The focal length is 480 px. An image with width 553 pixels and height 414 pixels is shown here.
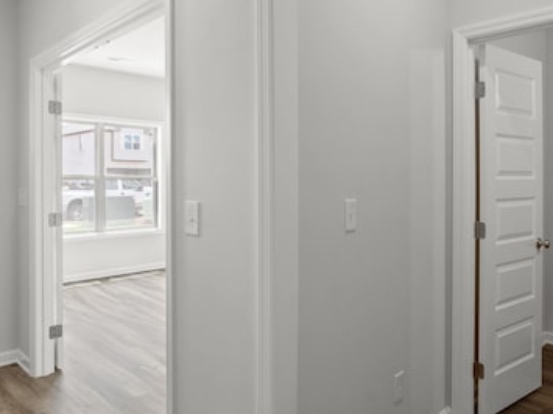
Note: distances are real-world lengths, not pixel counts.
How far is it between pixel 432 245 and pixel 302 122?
1183 millimetres

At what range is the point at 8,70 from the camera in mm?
3229

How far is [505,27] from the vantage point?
8.19 feet

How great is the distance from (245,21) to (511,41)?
2.67 meters

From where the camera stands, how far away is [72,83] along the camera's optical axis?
583 centimetres

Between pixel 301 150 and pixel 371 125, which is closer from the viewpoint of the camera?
pixel 301 150

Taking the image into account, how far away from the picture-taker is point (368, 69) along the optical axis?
7.08 ft

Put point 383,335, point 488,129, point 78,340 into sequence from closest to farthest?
point 383,335 < point 488,129 < point 78,340

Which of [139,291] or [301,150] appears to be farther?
[139,291]

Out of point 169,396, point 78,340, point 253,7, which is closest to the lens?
point 253,7

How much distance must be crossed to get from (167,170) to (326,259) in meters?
0.72

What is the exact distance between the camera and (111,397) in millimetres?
2935

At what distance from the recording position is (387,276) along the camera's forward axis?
2.32 m

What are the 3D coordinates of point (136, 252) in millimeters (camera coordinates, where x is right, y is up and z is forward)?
(-1988, -643, 6661)

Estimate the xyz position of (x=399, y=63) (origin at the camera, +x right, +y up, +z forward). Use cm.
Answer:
(58, 69, 235)

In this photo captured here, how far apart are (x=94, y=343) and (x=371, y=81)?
3018mm

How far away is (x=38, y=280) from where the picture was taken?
3109mm

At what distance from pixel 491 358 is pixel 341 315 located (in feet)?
4.18

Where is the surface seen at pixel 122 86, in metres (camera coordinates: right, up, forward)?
(-2.14, 1.67, 6.38)

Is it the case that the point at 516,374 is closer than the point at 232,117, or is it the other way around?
the point at 232,117

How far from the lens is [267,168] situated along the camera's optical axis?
1.56 metres

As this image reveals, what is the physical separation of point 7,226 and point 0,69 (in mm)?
1136

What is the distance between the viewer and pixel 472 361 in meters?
2.83
